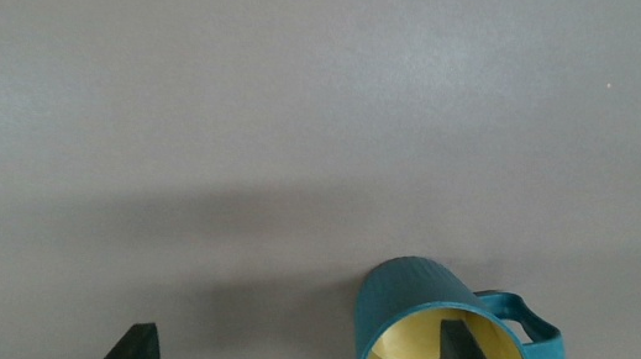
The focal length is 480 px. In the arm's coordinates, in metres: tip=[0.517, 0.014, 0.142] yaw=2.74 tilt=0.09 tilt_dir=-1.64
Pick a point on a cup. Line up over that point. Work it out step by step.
Cup: at (409, 283)
Where the gripper would land: (319, 241)
Error right in the picture: about 0.051 m
Error up in the picture: about -0.012 m
Picture right, in the arm's axes = (cos(yaw), sin(yaw)) = (cos(2.74), sin(2.74)) = (-0.920, 0.391)
Picture up, in the arm's axes = (-sin(yaw), cos(yaw)) = (-0.391, -0.920)
Move = error right * picture right + error up * picture up = 0.051 * (-0.920, 0.391) + (-0.012) * (-0.391, -0.920) = (-0.042, 0.031) m
Target = tip + move = (0.517, 0.014) + (-0.042, 0.031) = (0.475, 0.045) m
Distance to move = sqrt((-0.042)^2 + 0.031^2) = 0.052 m
Lined up already (within 0.02 m)? 0.052 >= 0.02, so no
